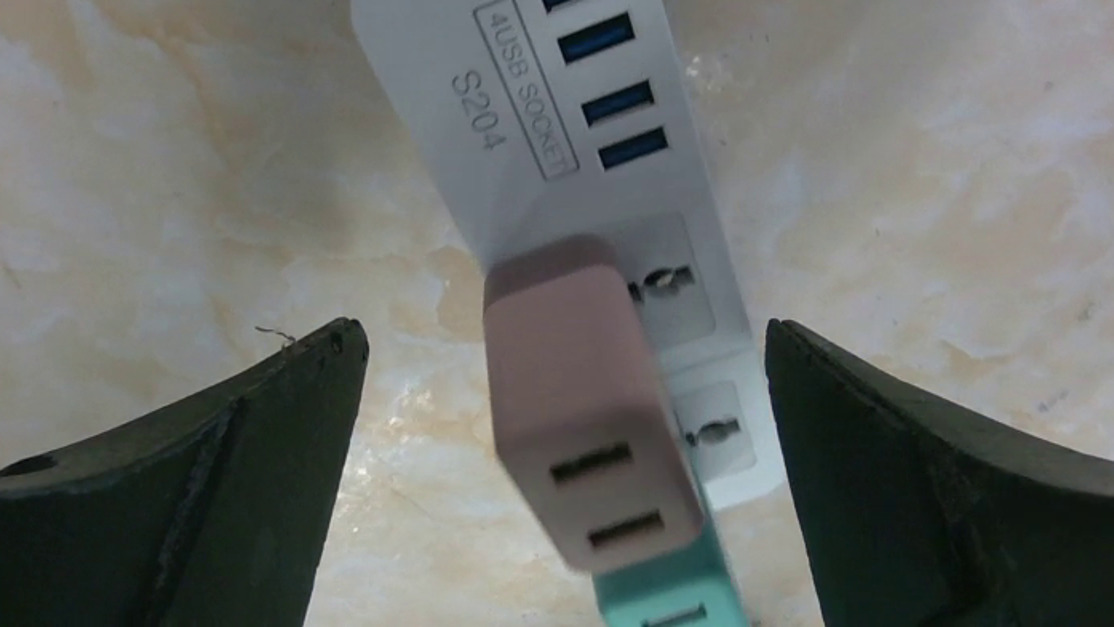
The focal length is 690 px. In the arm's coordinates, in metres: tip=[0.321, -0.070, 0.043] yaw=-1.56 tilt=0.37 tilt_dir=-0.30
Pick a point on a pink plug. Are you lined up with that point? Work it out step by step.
Pink plug: at (585, 403)
Spot straight below the gripper: (562, 332)
Gap right in the picture ~ -0.002 m
Gap up in the picture ~ 0.020 m, after correcting for the viewing angle (in raw pixels, the point is below the landing spot)
Picture right, in the arm's axes = (cos(yaw), sin(yaw)) = (cos(-1.56), sin(-1.56)) = (0.011, -1.000)
Picture up, in the arm's axes = (-sin(yaw), cos(yaw)) = (1.000, 0.011)
Move = gap right * picture right + gap up * picture up = -0.002 * (0.011, -1.000) + 0.020 * (1.000, 0.011) = (0.020, 0.002) m
New position = tip + move = (0.321, -0.070) + (0.020, 0.002) = (0.341, -0.068) m
Distance to move = sqrt(0.020**2 + 0.002**2) = 0.02010 m
Lined up (within 0.02 m)? 0.02010 >= 0.02, so no
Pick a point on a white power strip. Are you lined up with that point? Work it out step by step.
White power strip: at (545, 115)
Spot straight below the gripper: (562, 332)
Gap right in the picture ~ -0.003 m
Gap up in the picture ~ 0.050 m
Picture right, in the arm's axes = (cos(yaw), sin(yaw)) = (cos(-1.56), sin(-1.56)) = (0.011, -1.000)
Picture up, in the arm's axes = (-sin(yaw), cos(yaw)) = (1.000, 0.011)
Move = gap right * picture right + gap up * picture up = -0.003 * (0.011, -1.000) + 0.050 * (1.000, 0.011) = (0.050, 0.004) m
New position = tip + move = (0.321, -0.070) + (0.050, 0.004) = (0.371, -0.066) m
Distance to move = sqrt(0.050**2 + 0.004**2) = 0.050 m
Lined up (within 0.02 m)? 0.050 >= 0.02, so no
